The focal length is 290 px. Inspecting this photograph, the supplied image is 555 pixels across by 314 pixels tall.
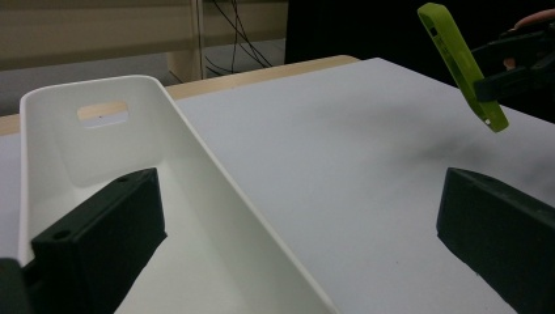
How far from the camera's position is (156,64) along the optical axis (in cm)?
228.8

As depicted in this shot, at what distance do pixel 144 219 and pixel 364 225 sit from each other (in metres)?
0.22

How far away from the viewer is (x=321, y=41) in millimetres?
1474

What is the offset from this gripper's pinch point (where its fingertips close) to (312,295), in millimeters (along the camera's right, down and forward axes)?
(5, 48, 0)

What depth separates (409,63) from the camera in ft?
3.97

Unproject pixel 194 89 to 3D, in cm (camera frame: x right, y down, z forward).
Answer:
(-14.8, -12.2, 50.9)

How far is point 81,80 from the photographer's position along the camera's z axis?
199.4 cm

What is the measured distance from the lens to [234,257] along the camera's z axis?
0.604 feet

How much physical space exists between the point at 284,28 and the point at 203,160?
6.440 feet

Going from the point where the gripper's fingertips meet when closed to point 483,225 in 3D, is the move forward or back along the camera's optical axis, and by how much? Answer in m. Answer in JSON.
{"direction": "back", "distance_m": 0.038}

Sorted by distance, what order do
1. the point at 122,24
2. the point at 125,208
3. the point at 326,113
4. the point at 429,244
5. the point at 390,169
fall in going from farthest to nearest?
1. the point at 122,24
2. the point at 326,113
3. the point at 390,169
4. the point at 429,244
5. the point at 125,208

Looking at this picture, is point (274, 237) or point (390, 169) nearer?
point (274, 237)

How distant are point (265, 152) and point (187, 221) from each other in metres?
0.13

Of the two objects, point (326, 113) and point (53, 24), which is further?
point (53, 24)

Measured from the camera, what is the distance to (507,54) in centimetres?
32.0

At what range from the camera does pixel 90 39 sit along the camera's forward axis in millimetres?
1389

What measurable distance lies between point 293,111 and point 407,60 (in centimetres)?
101.0

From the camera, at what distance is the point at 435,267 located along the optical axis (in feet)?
0.77

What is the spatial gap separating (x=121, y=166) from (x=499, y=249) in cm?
29.8

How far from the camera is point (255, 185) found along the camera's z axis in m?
0.29

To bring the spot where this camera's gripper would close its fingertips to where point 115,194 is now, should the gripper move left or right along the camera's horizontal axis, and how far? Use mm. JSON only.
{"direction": "left", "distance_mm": 50}

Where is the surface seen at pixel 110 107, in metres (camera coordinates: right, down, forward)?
(-0.249, -0.075, 0.423)

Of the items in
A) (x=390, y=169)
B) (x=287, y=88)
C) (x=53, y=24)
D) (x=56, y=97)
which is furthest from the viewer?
(x=53, y=24)

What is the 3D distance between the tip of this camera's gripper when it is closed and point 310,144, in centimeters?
25.4

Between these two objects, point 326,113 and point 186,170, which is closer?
point 186,170

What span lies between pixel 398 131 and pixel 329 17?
1.20m

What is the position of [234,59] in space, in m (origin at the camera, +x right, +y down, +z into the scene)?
(-0.348, -0.817, 2.360)
